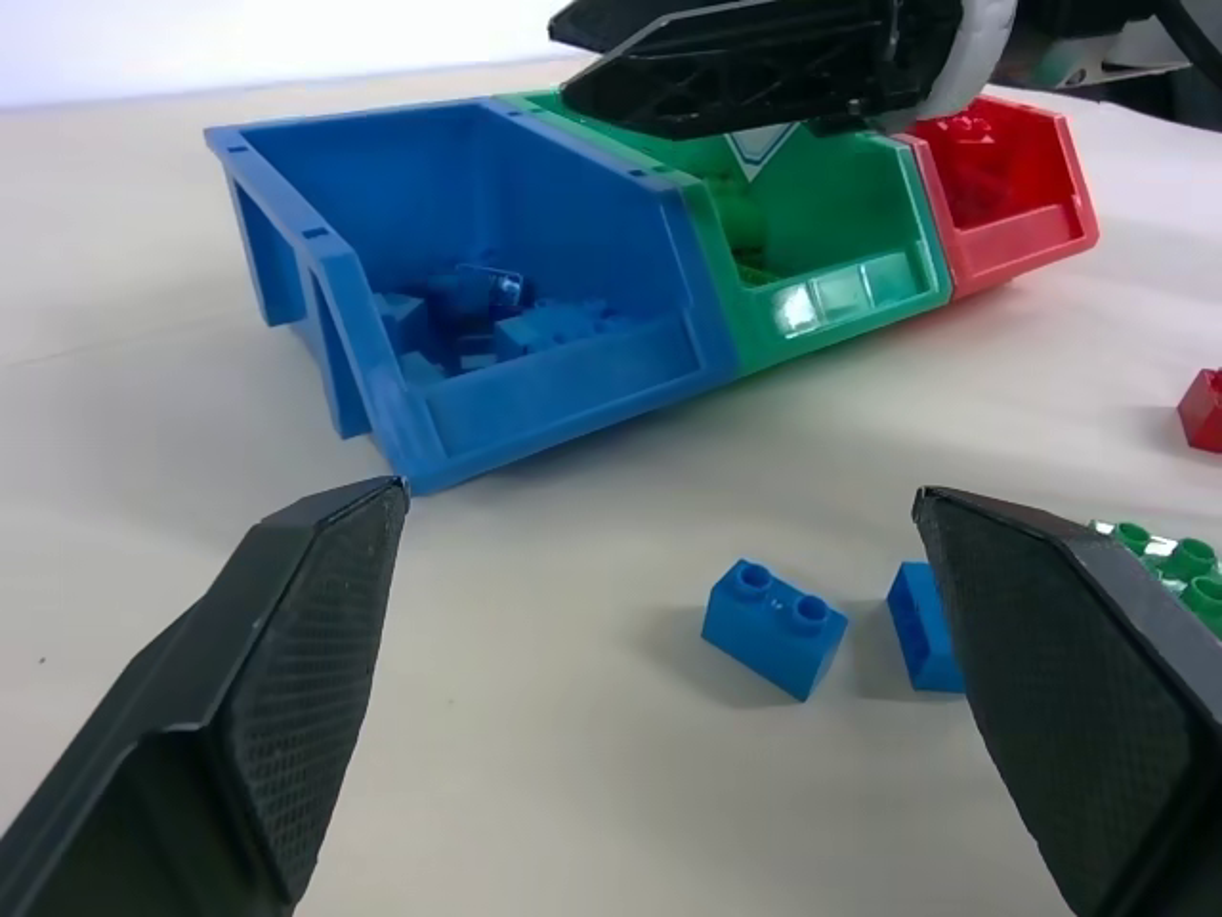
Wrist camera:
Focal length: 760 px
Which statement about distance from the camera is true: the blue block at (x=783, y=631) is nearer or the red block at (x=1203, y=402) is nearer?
The blue block is nearer
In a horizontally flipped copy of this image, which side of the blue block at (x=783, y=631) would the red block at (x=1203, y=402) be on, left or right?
Left
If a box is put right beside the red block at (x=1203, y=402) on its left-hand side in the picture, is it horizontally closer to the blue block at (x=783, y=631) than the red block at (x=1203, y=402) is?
Yes
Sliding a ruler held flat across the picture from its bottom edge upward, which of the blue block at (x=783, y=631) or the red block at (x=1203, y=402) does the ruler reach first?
The blue block
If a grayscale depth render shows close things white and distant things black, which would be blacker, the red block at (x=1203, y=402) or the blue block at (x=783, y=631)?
The red block
